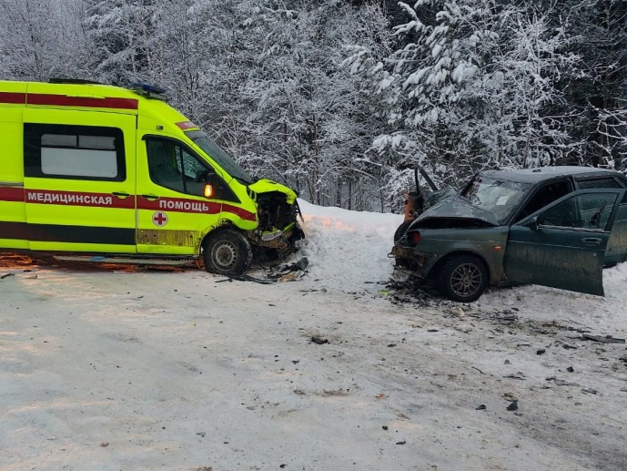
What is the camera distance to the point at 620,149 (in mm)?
17445

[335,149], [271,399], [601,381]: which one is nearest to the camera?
[271,399]

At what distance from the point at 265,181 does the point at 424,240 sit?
311 cm

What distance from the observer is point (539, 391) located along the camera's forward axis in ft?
16.0

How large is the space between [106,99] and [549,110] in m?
14.0

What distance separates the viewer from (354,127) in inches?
813

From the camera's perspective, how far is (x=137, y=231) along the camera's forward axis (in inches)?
313

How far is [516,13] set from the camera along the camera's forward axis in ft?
52.5

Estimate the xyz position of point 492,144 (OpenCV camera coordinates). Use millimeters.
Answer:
(5305, -2708, 16308)

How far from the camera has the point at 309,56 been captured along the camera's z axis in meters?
21.3

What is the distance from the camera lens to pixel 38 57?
2814 cm

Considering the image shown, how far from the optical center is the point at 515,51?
51.2 feet

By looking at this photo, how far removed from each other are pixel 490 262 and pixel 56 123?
6.45 meters

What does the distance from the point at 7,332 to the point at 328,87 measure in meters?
17.3

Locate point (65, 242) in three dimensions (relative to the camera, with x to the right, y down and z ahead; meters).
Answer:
(-3.74, 0.11, 7.85)

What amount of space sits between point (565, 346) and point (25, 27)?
31259 mm

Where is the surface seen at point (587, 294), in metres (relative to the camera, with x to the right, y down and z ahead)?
(3.63, 0.78, 7.39)

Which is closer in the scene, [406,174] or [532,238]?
[532,238]

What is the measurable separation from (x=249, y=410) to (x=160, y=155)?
4885 millimetres

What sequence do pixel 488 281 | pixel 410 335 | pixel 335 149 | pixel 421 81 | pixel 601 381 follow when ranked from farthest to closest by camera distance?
pixel 335 149 > pixel 421 81 > pixel 488 281 > pixel 410 335 > pixel 601 381

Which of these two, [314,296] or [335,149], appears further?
[335,149]

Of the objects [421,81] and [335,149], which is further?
[335,149]

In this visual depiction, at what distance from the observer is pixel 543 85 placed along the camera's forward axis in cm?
1540
